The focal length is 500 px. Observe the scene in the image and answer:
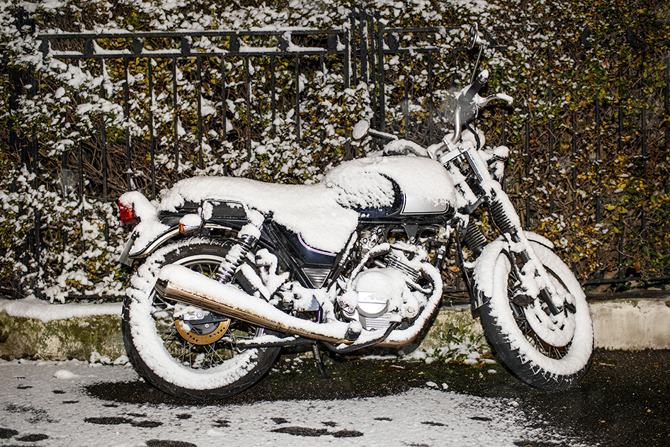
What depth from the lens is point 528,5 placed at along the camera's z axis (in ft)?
13.0

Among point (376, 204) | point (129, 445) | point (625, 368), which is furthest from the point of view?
point (625, 368)

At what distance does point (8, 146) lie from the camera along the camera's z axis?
375 cm

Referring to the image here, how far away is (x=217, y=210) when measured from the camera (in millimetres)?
2664

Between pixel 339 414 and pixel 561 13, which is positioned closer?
pixel 339 414

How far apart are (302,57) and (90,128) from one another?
176cm

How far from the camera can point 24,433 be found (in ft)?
7.79

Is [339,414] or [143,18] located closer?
[339,414]

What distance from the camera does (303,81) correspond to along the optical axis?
3.87m

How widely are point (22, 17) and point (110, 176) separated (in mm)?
1291

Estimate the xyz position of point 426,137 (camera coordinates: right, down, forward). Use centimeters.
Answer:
(72, -68, 391)

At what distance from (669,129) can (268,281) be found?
3.48 metres

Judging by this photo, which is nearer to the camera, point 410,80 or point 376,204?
point 376,204

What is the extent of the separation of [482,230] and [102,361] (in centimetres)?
301

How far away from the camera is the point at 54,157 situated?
3.81 m

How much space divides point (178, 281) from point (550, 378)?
2129mm

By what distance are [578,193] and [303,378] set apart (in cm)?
258

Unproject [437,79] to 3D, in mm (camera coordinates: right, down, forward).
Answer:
(807, -1134, 3910)

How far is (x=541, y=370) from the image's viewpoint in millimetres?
2801

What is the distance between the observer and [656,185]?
156 inches

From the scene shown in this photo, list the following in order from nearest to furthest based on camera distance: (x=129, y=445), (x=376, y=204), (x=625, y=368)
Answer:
(x=129, y=445) < (x=376, y=204) < (x=625, y=368)

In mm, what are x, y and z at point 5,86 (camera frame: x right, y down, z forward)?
(-2436, -1010, 3664)

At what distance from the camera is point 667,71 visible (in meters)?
3.95
